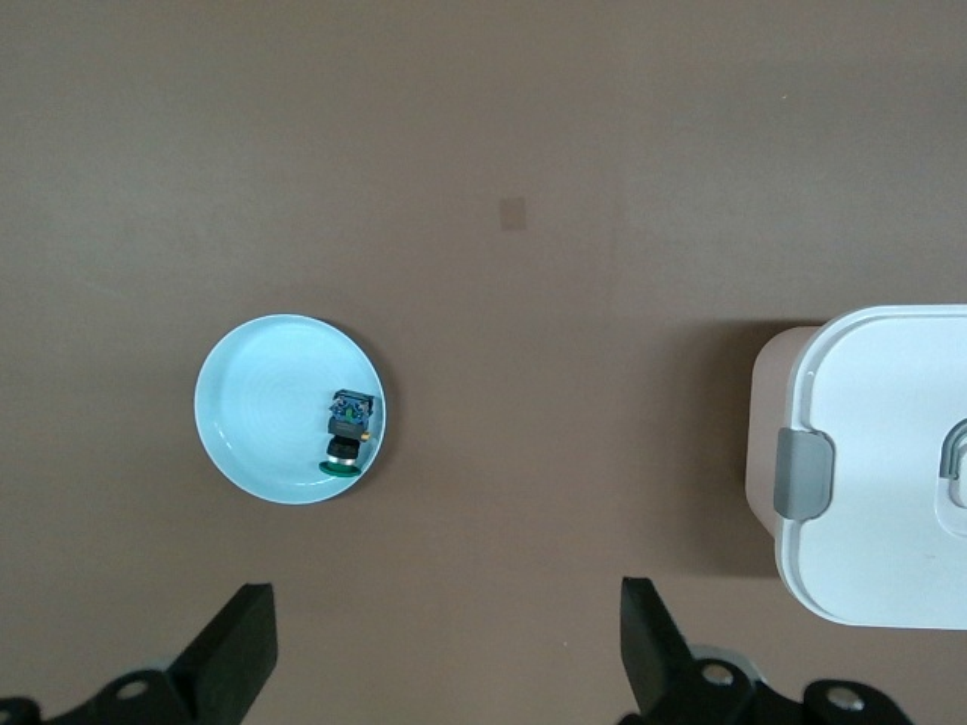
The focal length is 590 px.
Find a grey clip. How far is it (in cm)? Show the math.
Pixel: (804, 456)
Endpoints: (800, 520), (807, 433)
Size in pixels = √((807 − 800)² + (520 − 433)²) = 87 px
Physical size ≈ 6.2 cm
Depth = focal length × physical size ÷ size in pixels = 590 × 6.2 ÷ 87 = 42.0 cm
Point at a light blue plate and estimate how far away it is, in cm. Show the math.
Pixel: (269, 378)
Endpoints: (195, 409), (384, 409)
Size in pixels = 384 − 195 = 189 px
Physical size ≈ 18.4 cm
Depth = focal length × physical size ÷ size in pixels = 590 × 18.4 ÷ 189 = 57.4 cm
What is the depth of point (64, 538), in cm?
60.0
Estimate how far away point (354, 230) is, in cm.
54.8
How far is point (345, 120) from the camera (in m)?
0.535
